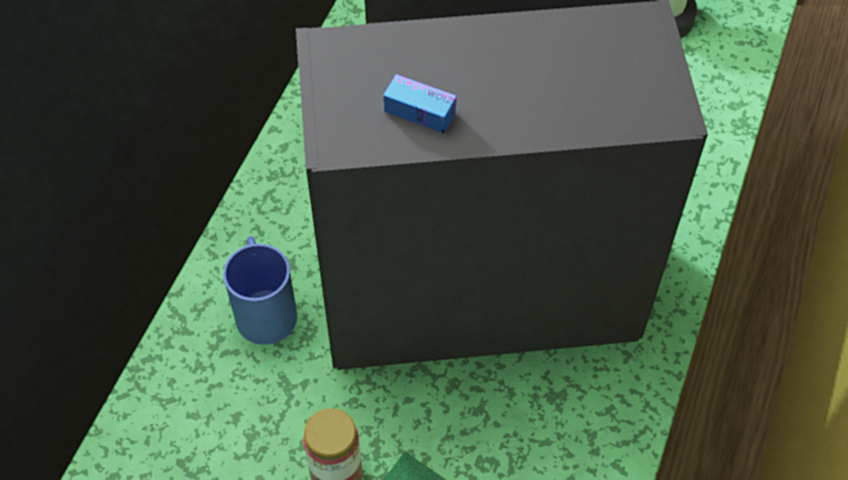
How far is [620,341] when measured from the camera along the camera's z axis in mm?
1546

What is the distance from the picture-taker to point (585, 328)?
1.506m

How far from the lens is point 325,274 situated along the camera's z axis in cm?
133.3

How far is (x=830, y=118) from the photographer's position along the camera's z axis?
8.632ft

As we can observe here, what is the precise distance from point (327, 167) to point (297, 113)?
1.948 ft

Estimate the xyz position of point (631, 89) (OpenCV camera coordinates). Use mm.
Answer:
(209, -152, 1228)

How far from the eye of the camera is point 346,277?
52.89 inches

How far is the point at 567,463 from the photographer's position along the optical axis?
1.462 metres

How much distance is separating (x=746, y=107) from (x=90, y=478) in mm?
1033

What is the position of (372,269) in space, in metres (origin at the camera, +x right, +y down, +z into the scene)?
(-0.056, 0.032, 1.335)

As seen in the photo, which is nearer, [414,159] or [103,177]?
[414,159]

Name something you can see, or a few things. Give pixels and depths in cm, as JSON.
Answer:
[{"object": "mug", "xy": [259, 281], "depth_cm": 156.6}, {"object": "jar", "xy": [332, 446], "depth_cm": 133.8}]

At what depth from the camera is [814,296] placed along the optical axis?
7.213 ft

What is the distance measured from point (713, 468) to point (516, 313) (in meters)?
0.909

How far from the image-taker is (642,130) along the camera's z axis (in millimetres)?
1199

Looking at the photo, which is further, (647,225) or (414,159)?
(647,225)

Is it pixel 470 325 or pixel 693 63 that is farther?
pixel 693 63

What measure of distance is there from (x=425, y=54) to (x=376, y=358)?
43.2 centimetres
